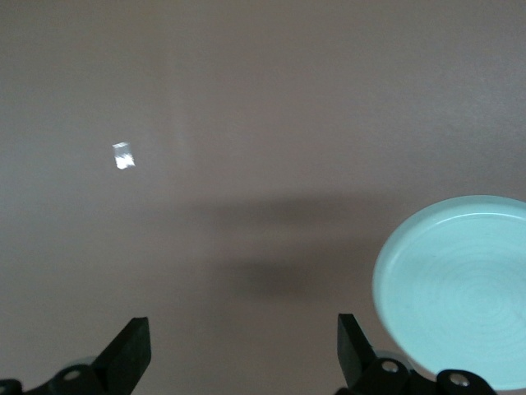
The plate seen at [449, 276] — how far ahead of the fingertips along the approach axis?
Around 132 mm to go.
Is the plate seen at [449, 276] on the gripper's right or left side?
For the plate seen at [449, 276], it's right.
